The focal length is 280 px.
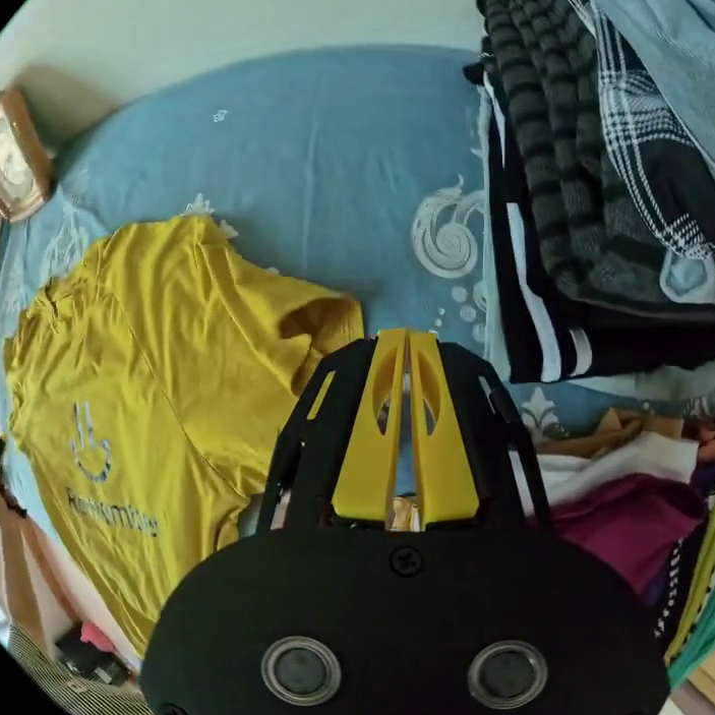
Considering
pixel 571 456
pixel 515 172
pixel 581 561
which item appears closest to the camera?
pixel 581 561

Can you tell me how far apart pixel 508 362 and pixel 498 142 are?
21.1 cm

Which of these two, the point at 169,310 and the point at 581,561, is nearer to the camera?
the point at 581,561

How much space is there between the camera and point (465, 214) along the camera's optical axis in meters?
0.251

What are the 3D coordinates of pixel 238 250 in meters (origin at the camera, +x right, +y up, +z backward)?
(-0.133, 0.113, -0.288)

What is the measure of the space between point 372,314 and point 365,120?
0.234m

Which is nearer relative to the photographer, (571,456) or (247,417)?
(571,456)

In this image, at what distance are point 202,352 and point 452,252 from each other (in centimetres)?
27.8

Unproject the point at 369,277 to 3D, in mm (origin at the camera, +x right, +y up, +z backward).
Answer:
(11, 77, -267)

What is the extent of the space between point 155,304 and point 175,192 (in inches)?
5.90

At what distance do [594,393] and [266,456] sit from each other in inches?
13.70

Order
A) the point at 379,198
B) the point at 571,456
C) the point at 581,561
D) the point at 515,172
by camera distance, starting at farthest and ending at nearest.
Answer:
1. the point at 379,198
2. the point at 571,456
3. the point at 515,172
4. the point at 581,561

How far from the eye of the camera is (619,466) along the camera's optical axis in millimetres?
165

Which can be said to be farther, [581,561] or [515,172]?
[515,172]

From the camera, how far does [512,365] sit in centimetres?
20.0

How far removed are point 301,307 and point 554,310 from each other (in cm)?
21.8

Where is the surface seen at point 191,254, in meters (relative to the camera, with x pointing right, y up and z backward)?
(-0.195, 0.113, -0.290)

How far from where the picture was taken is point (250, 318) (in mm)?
278

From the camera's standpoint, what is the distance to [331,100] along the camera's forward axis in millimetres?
268

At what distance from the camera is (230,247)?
0.940ft

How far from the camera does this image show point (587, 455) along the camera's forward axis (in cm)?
20.5

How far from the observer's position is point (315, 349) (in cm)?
27.7

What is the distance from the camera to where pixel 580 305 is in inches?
6.27
